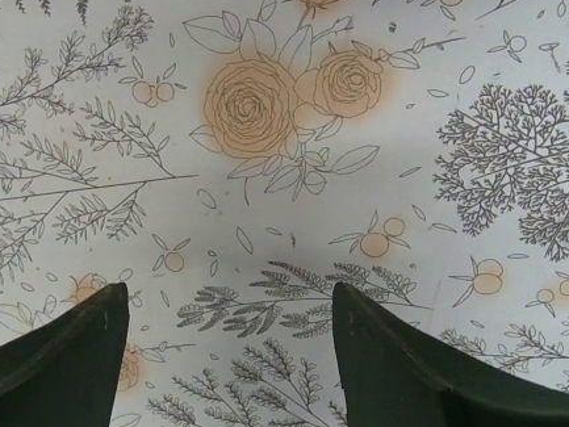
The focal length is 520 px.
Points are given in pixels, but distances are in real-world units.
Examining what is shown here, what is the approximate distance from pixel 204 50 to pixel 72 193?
0.295ft

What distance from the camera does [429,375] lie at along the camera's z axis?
0.084 meters

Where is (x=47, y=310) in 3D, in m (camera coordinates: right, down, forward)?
(-0.118, 0.049, 0.246)

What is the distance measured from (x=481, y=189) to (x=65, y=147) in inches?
7.12

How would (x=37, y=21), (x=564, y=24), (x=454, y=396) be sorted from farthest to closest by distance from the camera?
(x=37, y=21) > (x=564, y=24) > (x=454, y=396)

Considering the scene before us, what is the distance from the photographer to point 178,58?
0.218 meters

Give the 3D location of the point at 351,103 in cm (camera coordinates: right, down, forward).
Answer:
(2.6, -4.4, 21.3)

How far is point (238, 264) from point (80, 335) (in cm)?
13.0

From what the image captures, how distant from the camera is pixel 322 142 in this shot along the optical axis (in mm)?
217

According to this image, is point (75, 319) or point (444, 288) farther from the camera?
point (444, 288)

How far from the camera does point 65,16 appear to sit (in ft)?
0.724

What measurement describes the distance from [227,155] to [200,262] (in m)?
0.050

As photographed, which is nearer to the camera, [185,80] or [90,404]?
[90,404]

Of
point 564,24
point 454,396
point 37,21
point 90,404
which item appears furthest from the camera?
point 37,21

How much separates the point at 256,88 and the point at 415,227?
0.286ft

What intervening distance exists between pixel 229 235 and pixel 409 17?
0.114 meters

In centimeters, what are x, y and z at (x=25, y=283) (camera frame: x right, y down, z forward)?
(-12.9, 3.5, 24.5)

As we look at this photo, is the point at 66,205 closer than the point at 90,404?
No

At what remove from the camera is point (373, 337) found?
107mm

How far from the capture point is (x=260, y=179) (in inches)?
8.75

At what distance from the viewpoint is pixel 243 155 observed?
221 mm

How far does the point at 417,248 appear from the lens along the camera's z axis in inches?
8.63

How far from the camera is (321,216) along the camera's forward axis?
0.727 ft
